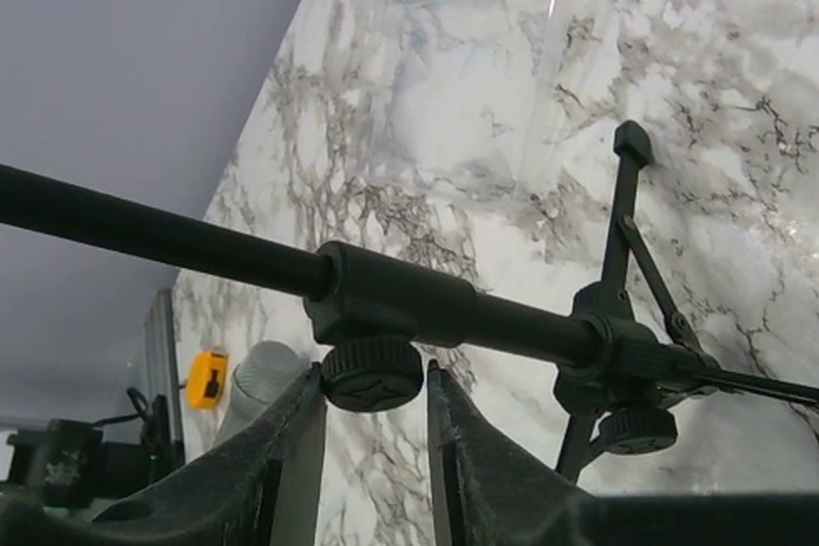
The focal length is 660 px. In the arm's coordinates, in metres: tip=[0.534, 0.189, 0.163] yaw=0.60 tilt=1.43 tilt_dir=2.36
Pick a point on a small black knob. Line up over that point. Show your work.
Small black knob: pixel (372, 372)
Going straight down, the gripper lands at: (613, 431)
Error right in the picture ≈ 0.012 m, ignoring height (the point only appears left of the landing spot because of the viewpoint)
Error up in the picture ≈ -0.005 m, ignoring height (the point only appears above the landing spot because of the viewpoint)
Picture right, in the arm's axes = (cos(yaw), sin(yaw)) = (cos(0.60), sin(0.60)) = (0.825, 0.565)
Picture up, in the arm's axes = (-sin(yaw), cos(yaw)) = (-0.565, 0.825)
Move = error right · picture right + error up · picture up = 0.012 · (0.825, 0.565) + (-0.005) · (-0.565, 0.825) = (0.013, 0.003) m
New position = tip + move = (0.534, 0.189) + (0.013, 0.003) = (0.547, 0.192) m
Distance to move = √(0.013² + 0.003²) = 0.013 m
Already lined up (within 0.02 m)? 0.013 < 0.02, so yes
